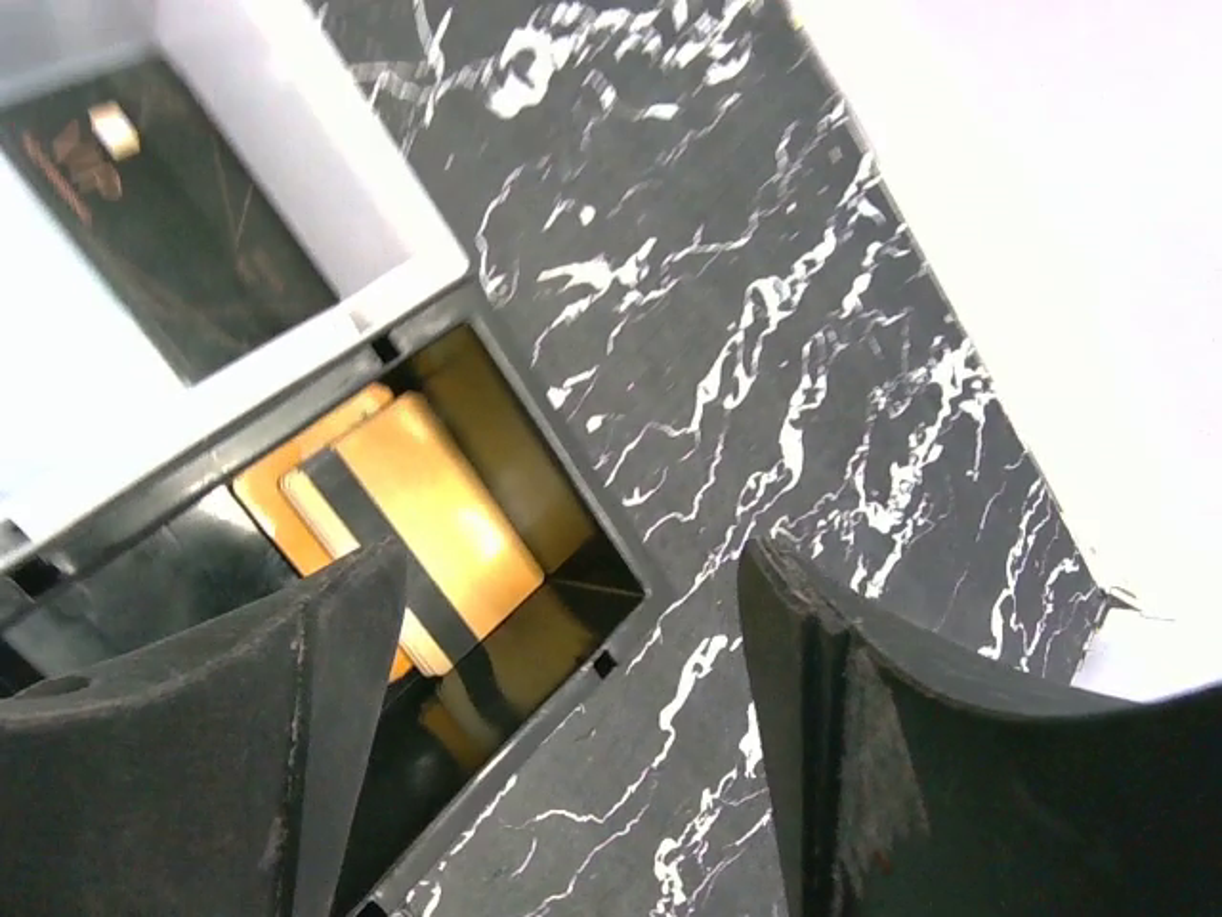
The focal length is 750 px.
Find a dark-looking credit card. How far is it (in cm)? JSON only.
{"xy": [121, 151], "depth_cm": 22.3}
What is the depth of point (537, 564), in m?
0.284
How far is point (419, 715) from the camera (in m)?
0.247
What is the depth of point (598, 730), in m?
0.316
